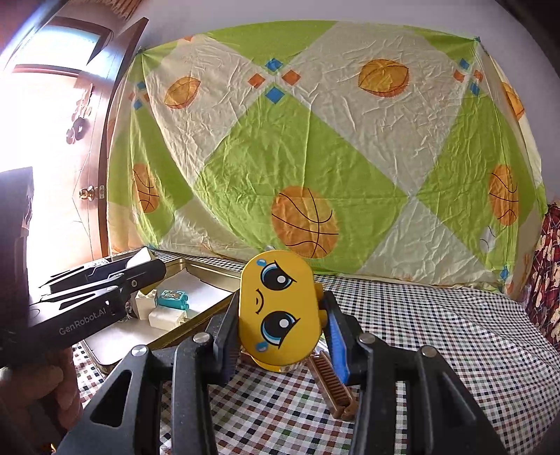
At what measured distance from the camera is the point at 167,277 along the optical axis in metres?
0.395

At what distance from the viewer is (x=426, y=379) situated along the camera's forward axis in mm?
49

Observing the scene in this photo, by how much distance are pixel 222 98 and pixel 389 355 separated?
604 millimetres

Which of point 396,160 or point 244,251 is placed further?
point 244,251

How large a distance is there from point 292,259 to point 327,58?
538 millimetres

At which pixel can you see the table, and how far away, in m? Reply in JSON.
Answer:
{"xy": [438, 333], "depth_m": 0.259}

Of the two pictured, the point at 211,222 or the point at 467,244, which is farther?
the point at 211,222

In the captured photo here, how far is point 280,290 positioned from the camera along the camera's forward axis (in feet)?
0.336

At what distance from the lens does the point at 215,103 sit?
463 millimetres

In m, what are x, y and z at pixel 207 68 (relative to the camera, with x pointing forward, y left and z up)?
(0.447, 0.219, 0.504)

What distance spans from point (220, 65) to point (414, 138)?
54.5 centimetres

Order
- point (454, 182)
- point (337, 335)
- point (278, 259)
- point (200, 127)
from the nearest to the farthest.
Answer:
point (337, 335) → point (278, 259) → point (454, 182) → point (200, 127)

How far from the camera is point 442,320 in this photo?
29.2 cm

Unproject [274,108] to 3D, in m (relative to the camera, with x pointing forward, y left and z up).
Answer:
(0.435, 0.019, 0.309)

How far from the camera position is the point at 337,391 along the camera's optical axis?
16.7cm

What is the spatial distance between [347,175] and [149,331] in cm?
45.7

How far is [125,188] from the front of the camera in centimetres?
60.7

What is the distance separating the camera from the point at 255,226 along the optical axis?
50.6 centimetres
